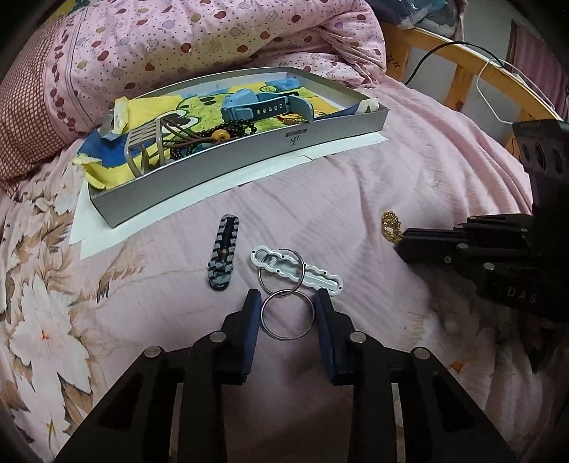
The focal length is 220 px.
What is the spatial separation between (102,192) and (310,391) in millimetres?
184

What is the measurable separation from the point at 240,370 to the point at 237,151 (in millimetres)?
154

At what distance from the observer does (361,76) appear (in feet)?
1.170

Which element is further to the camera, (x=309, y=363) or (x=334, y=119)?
(x=334, y=119)

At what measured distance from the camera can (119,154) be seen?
0.189 m

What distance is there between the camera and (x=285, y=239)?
0.468ft

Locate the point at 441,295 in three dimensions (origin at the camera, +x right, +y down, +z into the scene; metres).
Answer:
(0.109, 0.039, 0.121)

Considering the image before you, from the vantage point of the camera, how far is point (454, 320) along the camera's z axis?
0.109m

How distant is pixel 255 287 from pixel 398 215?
0.126 m

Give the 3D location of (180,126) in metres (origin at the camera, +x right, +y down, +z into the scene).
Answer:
(-0.134, -0.143, 0.226)

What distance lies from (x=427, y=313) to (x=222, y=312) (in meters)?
0.126

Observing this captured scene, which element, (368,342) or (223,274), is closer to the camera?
(368,342)

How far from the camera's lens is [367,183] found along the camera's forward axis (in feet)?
0.600

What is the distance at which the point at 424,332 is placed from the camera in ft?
0.350

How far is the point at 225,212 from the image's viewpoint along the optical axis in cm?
15.4

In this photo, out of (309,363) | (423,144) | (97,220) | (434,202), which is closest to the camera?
(309,363)

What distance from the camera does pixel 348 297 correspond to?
4.79 inches

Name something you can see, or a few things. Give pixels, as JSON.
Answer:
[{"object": "large key ring", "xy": [287, 313]}]
